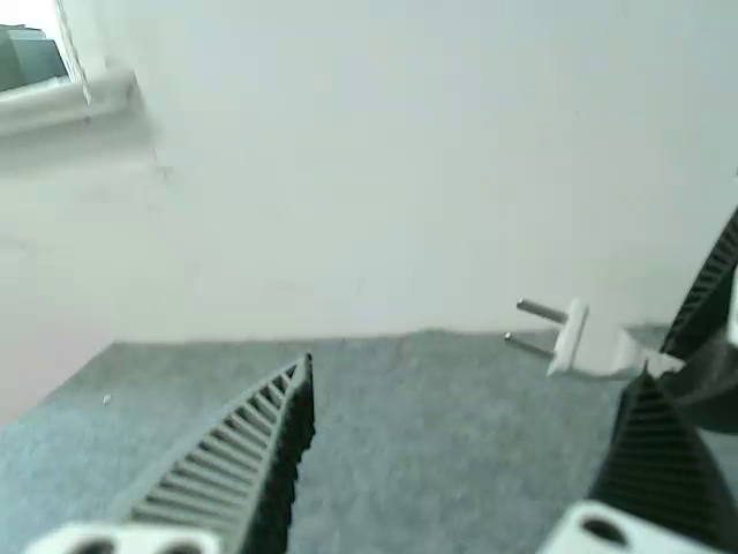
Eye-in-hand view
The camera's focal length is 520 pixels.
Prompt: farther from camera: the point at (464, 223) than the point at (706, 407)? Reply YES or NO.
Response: YES

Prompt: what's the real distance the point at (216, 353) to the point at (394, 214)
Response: 23.6 centimeters

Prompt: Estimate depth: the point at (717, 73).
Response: 36.8 centimeters

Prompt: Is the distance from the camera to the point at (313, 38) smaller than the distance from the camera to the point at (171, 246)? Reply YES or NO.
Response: YES

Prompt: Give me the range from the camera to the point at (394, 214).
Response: 46.7 centimeters

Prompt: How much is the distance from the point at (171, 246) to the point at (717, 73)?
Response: 49.3 centimeters

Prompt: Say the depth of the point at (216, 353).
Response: 53.7 centimeters

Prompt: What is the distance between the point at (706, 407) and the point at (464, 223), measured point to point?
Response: 33.5 centimeters

